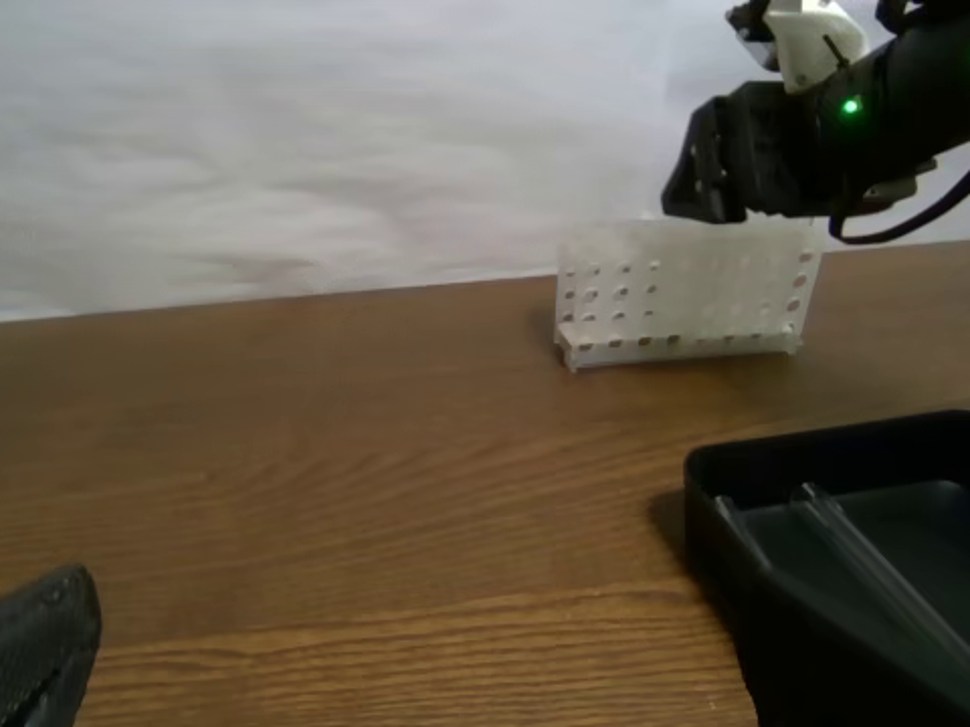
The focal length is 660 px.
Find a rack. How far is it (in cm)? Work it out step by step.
Position in the image: (692, 297)
Edge pixels: (557, 299), (814, 277)
Size in the image = sqrt((814 - 557)^2 + (299 - 277)^2) = 258 px
Actual size: about 18.7 cm
Depth = focal length * actual size / size in the image = 660 * 18.7 / 258 = 47.8 cm
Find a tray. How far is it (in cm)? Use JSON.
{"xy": [730, 485], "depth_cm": 34.7}
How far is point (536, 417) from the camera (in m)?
0.443
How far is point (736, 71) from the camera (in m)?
0.572
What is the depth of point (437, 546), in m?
0.345
